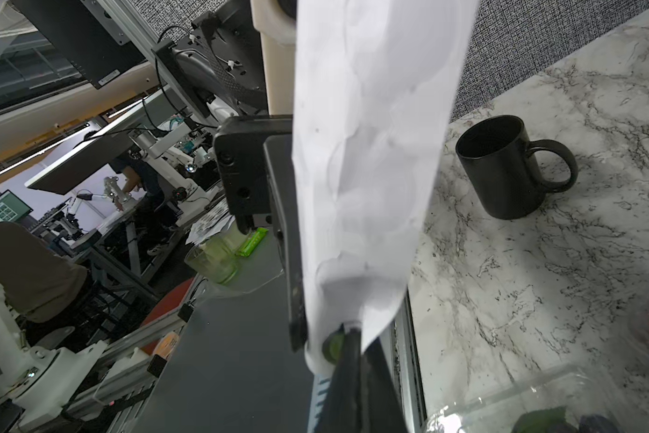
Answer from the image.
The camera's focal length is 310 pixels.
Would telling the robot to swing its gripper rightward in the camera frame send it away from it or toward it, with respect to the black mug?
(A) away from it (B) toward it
B
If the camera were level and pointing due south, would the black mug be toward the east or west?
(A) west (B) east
A
